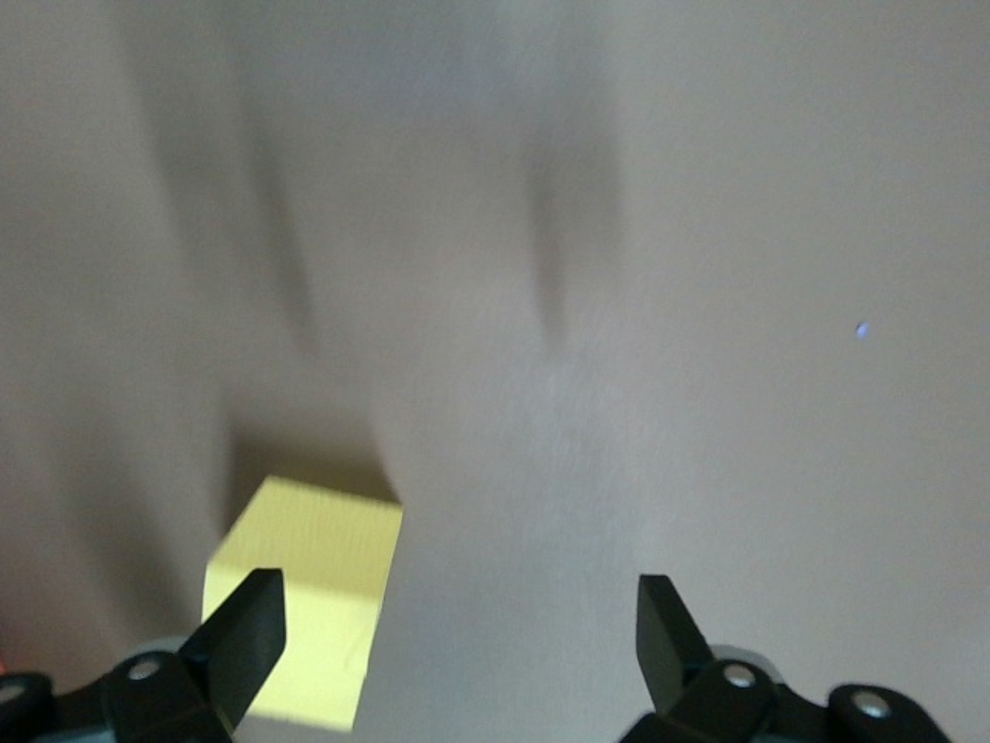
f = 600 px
the yellow block left-right offset from the fingertips: 5cm to the left.
forward reach from the fingertips to the yellow block: 7cm.
